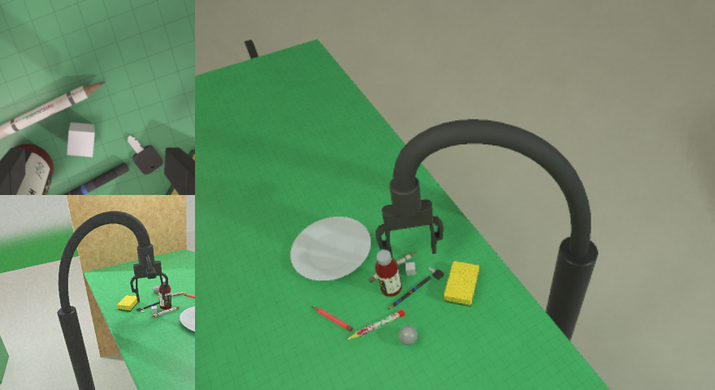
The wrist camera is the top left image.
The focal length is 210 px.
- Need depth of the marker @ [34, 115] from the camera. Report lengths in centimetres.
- 17.9 cm.
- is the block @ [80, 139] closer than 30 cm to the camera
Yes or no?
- yes
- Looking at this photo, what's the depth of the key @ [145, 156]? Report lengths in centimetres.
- Roughly 20.1 cm from the viewpoint.
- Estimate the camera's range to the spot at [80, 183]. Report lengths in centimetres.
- The camera is 20.6 cm from the spot at [80, 183].
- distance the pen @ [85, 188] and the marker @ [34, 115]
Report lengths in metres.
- It's about 0.082 m.
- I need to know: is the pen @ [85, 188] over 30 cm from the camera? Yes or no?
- no
